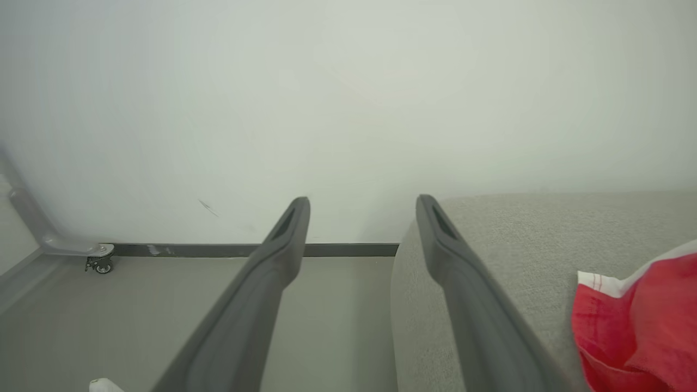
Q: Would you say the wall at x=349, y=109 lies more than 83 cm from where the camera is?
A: Nope.
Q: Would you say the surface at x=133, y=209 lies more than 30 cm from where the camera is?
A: Yep.
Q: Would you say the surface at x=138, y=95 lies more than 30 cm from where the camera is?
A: Yep.
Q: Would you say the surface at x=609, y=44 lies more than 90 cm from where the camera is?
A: Nope.
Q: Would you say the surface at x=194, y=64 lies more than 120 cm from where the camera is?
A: Nope.
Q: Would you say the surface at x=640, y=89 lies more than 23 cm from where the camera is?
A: Yep.
